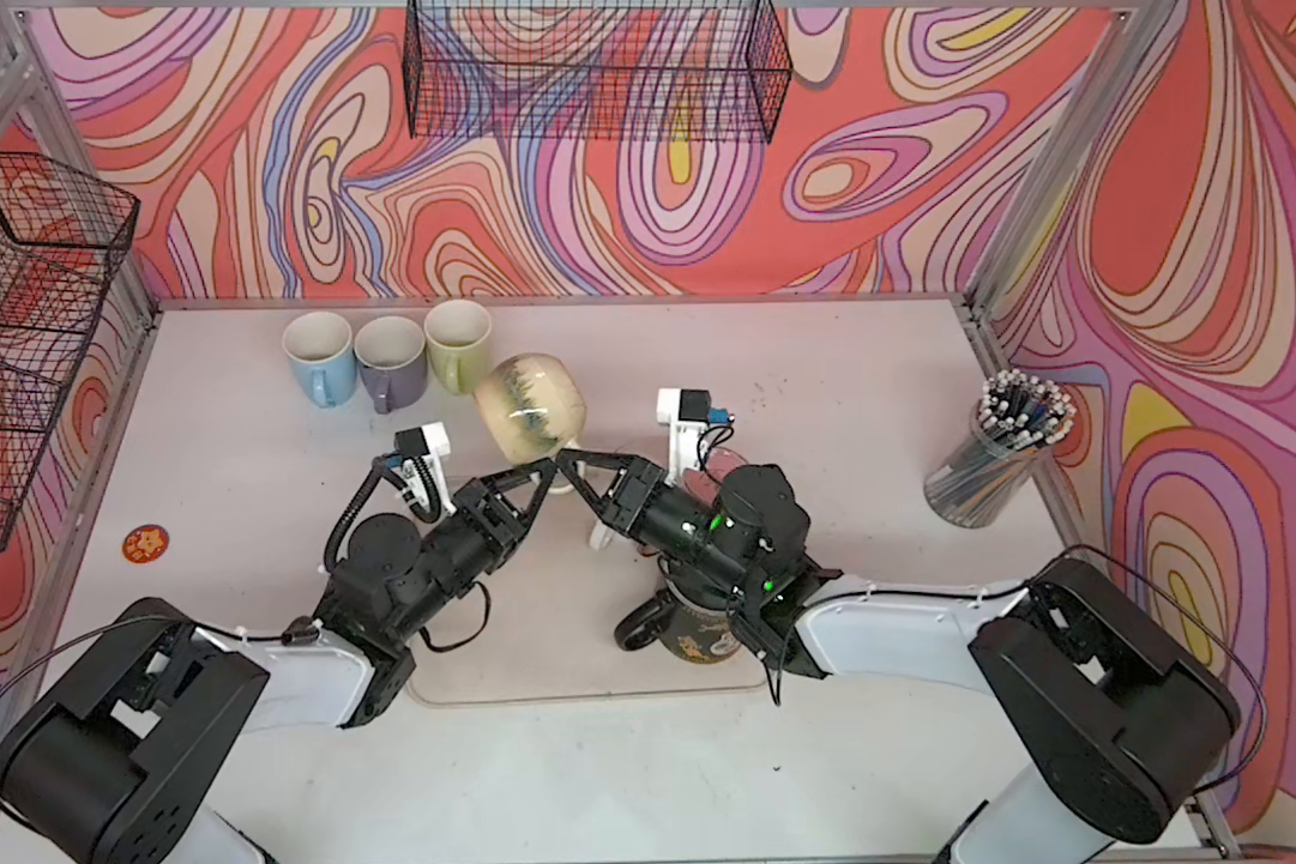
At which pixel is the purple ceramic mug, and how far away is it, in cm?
(390, 351), 110.4 cm
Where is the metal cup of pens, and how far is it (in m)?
(1018, 417), 0.879 m
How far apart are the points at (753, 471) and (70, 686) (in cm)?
48.7
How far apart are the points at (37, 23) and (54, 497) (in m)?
0.535
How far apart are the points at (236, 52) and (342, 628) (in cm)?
66.0
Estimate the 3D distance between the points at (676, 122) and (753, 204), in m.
0.168
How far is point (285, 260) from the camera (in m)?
1.211
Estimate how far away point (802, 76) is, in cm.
102.5
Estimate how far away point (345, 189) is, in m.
1.130
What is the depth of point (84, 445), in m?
1.117
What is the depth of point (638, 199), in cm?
115.3
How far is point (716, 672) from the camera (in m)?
0.891
